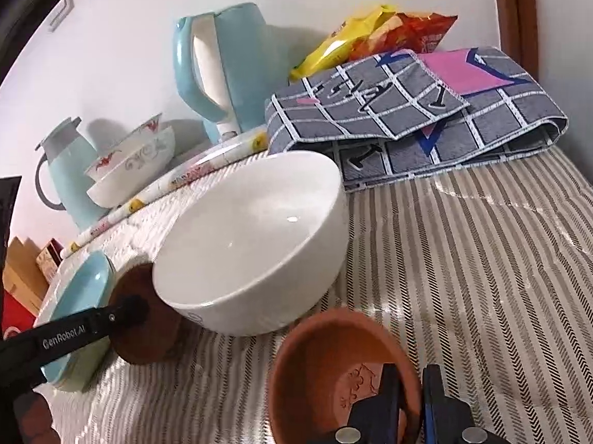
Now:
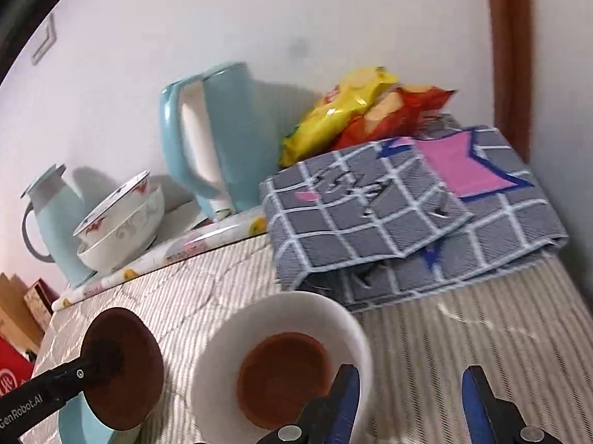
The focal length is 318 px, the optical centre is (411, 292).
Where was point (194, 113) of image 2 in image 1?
[204, 44]
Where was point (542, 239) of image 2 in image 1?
[541, 120]
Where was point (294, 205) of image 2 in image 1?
[293, 106]
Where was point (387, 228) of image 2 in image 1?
[383, 119]
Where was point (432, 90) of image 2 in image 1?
[433, 15]
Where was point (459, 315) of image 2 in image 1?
[457, 192]
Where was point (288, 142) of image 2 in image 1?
[295, 72]
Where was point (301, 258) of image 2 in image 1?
[291, 133]
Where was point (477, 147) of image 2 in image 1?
[477, 56]
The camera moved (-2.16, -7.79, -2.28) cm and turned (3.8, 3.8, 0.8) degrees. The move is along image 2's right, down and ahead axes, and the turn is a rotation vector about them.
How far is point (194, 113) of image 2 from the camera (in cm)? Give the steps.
In image 1: (204, 44)
Lens distortion: too large to triangulate
Depth by eye: about 25.8 cm
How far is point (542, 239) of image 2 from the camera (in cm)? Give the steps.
In image 1: (541, 120)
Lens distortion: too large to triangulate
Depth by eye: about 24.2 cm
